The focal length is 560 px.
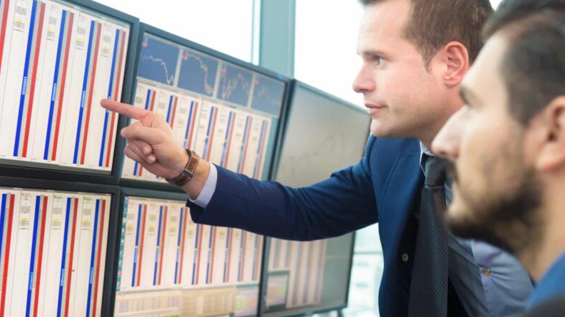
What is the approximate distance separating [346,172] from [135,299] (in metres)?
0.67

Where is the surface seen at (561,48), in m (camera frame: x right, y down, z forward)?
(0.28, -0.11, 0.57)

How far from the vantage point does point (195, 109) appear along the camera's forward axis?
4.46 feet

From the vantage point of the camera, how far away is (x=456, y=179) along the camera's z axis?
0.69 metres

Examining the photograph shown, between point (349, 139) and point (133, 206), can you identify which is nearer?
point (133, 206)

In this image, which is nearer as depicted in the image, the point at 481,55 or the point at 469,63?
the point at 481,55

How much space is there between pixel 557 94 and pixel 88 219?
891 mm

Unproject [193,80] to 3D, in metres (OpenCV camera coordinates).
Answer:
(-0.21, -0.19, 1.34)

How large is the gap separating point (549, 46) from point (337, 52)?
2275 mm

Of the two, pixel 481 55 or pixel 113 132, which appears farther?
pixel 113 132

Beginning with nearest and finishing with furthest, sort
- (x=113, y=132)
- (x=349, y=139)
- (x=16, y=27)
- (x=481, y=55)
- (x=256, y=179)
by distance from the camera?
(x=481, y=55) < (x=16, y=27) < (x=113, y=132) < (x=256, y=179) < (x=349, y=139)

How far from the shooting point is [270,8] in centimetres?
219

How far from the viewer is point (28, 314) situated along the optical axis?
103cm

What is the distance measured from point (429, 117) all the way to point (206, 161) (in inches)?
20.5

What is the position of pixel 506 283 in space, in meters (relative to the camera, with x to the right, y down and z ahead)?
(0.48, 0.27, 1.20)

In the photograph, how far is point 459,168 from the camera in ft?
2.19

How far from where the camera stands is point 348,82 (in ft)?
9.29

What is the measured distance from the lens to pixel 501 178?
613 mm

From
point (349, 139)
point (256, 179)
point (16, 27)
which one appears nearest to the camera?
point (16, 27)

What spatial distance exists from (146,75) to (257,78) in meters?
0.37

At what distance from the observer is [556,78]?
569mm

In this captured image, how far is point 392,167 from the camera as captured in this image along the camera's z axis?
143 cm

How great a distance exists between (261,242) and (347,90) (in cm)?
138
